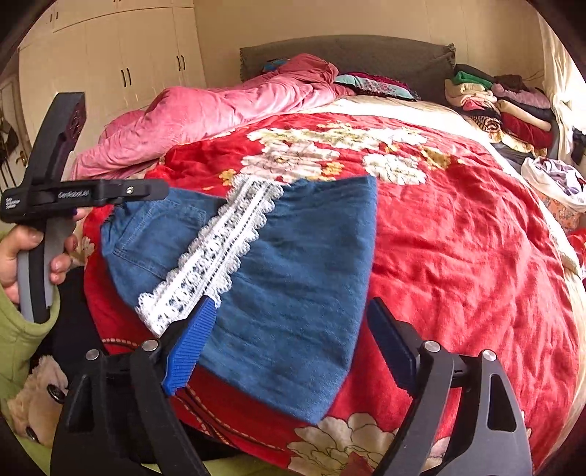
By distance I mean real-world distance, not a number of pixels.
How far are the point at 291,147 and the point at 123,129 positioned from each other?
0.520 metres

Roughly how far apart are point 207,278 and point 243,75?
2.609 m

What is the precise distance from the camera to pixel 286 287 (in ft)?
0.604

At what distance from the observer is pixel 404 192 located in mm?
281

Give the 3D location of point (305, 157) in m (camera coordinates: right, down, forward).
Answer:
(0.026, -0.146, 0.376)

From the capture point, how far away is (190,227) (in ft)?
0.817

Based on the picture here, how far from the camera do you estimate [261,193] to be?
0.249 m

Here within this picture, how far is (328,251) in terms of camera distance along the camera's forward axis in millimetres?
191

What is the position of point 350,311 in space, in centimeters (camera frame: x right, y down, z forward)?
(4.5, 5.2, 15.9)

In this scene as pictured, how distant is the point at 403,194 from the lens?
27.6cm

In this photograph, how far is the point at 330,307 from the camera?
16.4 cm

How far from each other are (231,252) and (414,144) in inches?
18.45

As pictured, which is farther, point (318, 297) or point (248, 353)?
point (318, 297)

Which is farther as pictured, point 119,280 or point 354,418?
point 119,280

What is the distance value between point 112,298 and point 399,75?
2.246 metres

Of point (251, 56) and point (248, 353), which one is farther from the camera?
point (251, 56)

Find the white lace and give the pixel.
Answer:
(220, 249)

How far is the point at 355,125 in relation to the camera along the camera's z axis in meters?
0.561

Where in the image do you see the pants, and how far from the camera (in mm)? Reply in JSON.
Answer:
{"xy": [293, 275], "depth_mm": 190}
